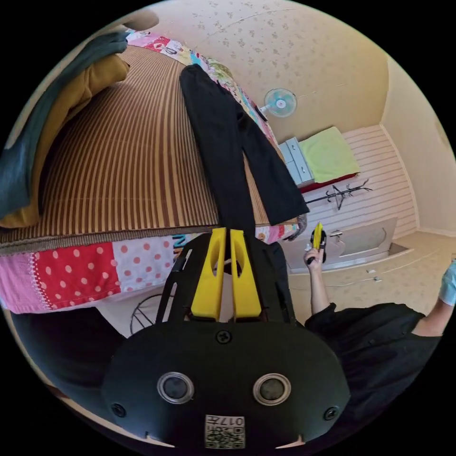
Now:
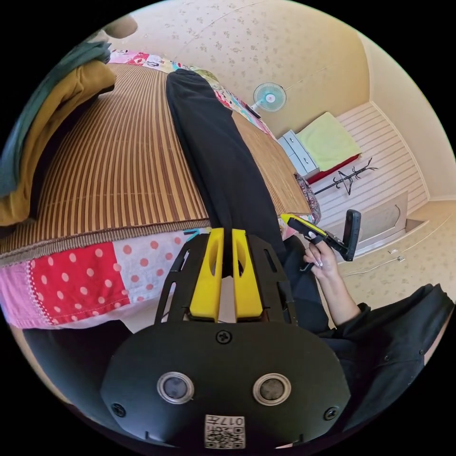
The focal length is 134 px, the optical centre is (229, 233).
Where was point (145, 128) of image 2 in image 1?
[149, 128]
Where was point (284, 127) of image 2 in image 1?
[288, 133]
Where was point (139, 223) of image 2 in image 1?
[136, 228]
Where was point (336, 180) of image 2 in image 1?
[329, 193]
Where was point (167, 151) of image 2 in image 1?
[167, 156]
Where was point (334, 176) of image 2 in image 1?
[327, 189]
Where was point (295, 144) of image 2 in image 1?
[296, 152]
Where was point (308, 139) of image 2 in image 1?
[310, 150]
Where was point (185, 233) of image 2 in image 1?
[173, 238]
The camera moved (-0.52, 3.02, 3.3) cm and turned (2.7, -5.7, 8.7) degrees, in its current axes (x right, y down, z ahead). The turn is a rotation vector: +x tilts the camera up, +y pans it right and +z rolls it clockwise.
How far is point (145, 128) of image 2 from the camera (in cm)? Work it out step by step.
Match in image 1: (149, 128)
Lens distortion: too large to triangulate
Depth ≈ 18.3 cm
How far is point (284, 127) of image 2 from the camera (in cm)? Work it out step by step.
Match in image 1: (288, 133)
Lens distortion: too large to triangulate
Depth ≈ 185.8 cm
